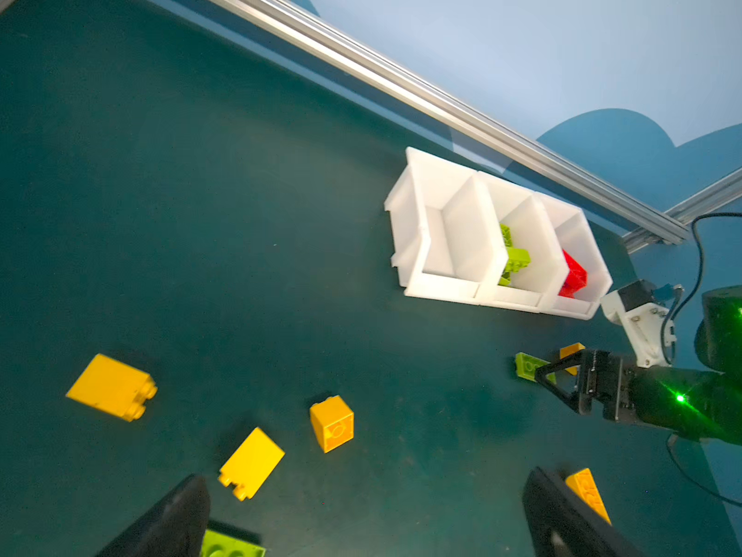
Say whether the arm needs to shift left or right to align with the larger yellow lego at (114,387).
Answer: Left
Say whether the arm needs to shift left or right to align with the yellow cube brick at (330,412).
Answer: Left
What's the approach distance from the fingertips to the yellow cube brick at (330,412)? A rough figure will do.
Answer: 15 cm
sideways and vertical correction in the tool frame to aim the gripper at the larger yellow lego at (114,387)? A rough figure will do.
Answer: Left: 18 cm, down: 7 cm
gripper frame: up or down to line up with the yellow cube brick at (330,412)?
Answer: Down
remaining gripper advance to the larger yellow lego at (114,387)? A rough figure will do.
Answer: 11 cm
